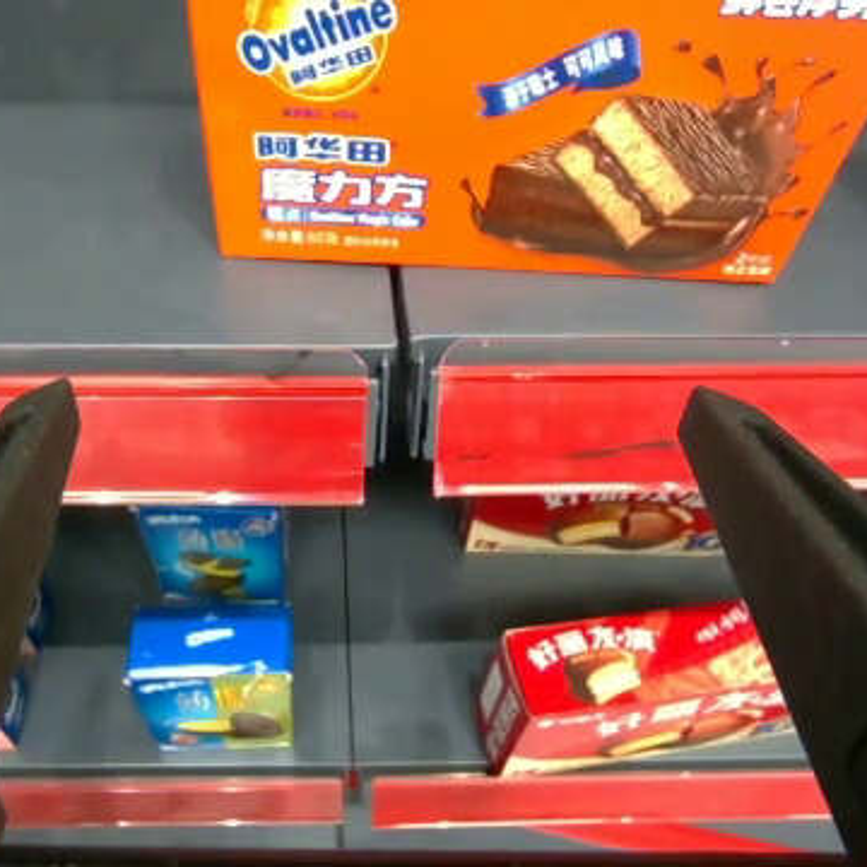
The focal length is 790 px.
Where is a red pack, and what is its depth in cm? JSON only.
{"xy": [629, 685], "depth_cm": 46.3}
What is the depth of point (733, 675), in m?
0.468
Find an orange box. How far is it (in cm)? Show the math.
Location: (528, 133)
Opposite edges: (205, 140), (851, 140)
Span in the image = 851 - 205 = 646 px
Real span ≈ 17.0 cm
Depth = focal length · real span / span in the image = 790 · 17.0 / 646 = 20.8 cm
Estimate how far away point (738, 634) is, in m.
0.482
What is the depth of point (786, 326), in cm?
23.1
